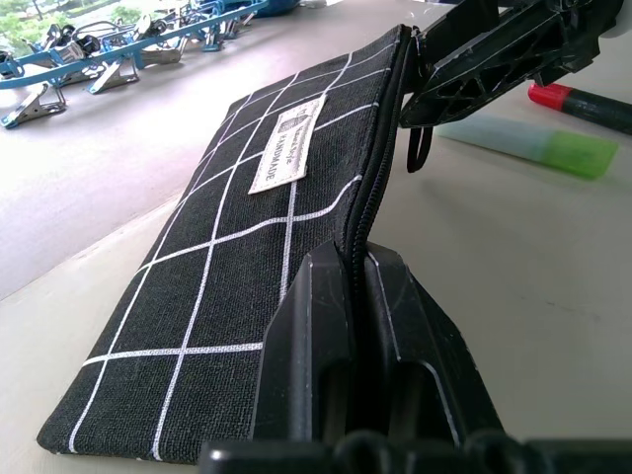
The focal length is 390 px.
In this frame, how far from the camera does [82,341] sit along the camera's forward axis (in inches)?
6.60

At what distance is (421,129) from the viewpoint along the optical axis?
0.200 metres

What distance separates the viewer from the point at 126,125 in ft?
1.075

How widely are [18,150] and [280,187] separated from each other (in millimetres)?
283

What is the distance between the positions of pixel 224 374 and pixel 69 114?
1.148ft

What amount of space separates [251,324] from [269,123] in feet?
0.352

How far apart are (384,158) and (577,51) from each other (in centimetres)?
10.0

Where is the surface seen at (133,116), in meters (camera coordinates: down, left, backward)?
(-0.108, 0.161, -0.342)

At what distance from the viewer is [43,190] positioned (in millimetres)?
261

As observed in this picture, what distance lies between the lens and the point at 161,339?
0.421ft

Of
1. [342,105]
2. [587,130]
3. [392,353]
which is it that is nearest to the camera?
[392,353]

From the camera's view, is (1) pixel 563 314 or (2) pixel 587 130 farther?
(2) pixel 587 130

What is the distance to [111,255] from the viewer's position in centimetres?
20.9

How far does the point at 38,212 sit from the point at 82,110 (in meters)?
0.161

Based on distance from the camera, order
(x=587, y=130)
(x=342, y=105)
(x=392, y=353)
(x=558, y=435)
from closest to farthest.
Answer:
(x=392, y=353) < (x=558, y=435) < (x=342, y=105) < (x=587, y=130)

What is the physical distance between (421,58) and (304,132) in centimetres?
6.4

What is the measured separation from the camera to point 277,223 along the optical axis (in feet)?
0.423

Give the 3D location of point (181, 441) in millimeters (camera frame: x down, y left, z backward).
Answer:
(55, 36, -104)

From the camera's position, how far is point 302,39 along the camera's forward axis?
1.556 ft

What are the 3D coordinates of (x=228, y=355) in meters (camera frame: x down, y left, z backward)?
(0.033, 0.025, -0.110)

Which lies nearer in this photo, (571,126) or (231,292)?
(231,292)

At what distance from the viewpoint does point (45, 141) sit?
1.033ft

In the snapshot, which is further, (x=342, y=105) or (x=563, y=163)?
(x=563, y=163)
